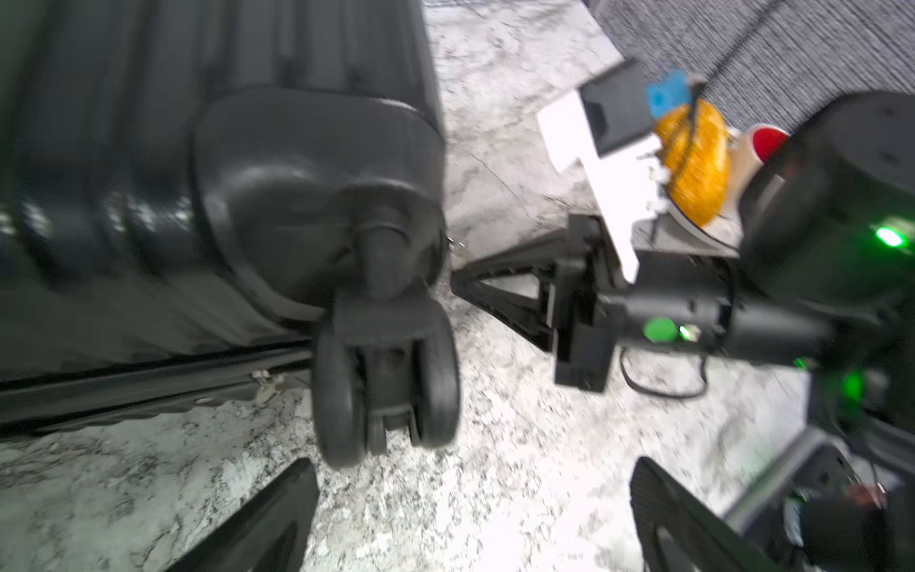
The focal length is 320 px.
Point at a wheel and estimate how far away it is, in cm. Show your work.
Pixel: (338, 388)
Endpoints: (333, 330), (343, 466)
Apparent span = sqrt((343 - 333)^2 + (466 - 330)^2) = 136 px
Real span ≈ 3.8 cm
Distance = focal length * real span / apparent span = 320 * 3.8 / 136 = 8.9 cm
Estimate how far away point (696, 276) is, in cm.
16.6
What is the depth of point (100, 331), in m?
0.097
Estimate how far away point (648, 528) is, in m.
0.082
